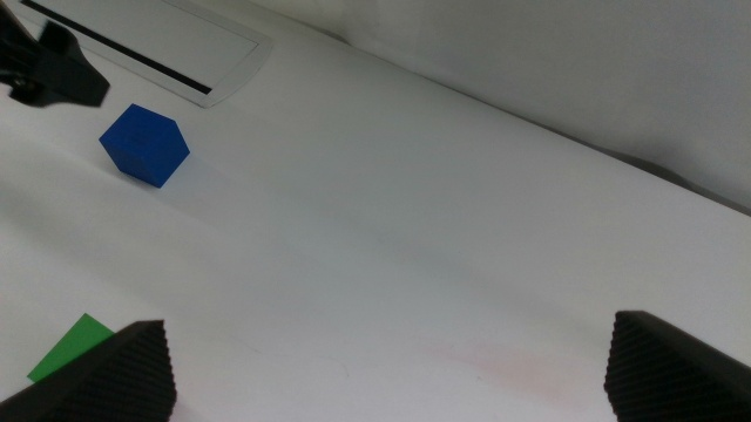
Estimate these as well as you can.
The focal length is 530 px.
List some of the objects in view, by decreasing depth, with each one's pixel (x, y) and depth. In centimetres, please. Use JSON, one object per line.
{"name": "white board", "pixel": [202, 56], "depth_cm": 62.1}
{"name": "blue cube", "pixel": [144, 144], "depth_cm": 48.8}

